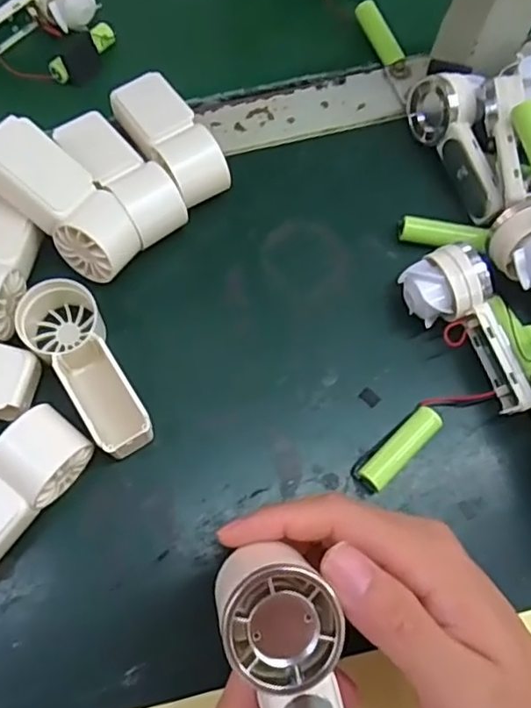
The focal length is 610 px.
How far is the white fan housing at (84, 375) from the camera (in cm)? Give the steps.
Endpoints: (36, 285), (137, 451)
Actual size ≈ 9.9 cm
Size in pixels = sqrt((137 - 36)^2 + (451 - 285)^2) = 194 px
Depth = focal length * actual size / size in pixels = 610 * 9.9 / 194 = 31.1 cm
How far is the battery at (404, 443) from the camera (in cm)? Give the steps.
Endpoints: (436, 411), (364, 484)
Actual size ≈ 5.2 cm
Size in pixels = sqrt((436 - 364)^2 + (484 - 411)^2) = 103 px
Depth = focal length * actual size / size in pixels = 610 * 5.2 / 103 = 30.8 cm
